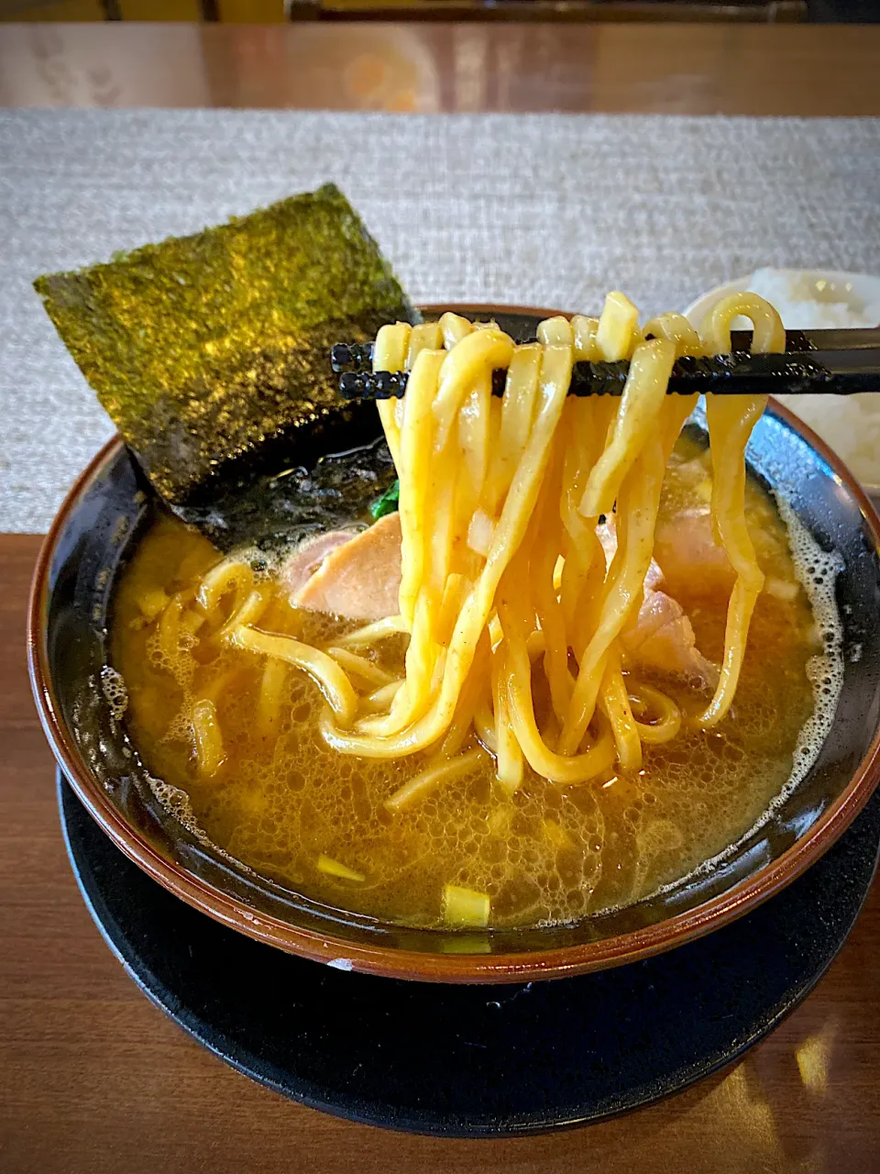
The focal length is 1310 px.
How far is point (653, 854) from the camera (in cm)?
26.0
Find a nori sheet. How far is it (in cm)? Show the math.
Location: (227, 336)
Edges: (104, 403), (382, 259)
Apparent span = sqrt((382 - 104)**2 + (403 - 259)**2) = 313 px
Real span ~ 8.0 cm
Depth = focal length * real span / apparent span = 1310 * 8.0 / 313 = 33.5 cm
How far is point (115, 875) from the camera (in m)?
0.258
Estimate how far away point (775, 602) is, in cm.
30.5
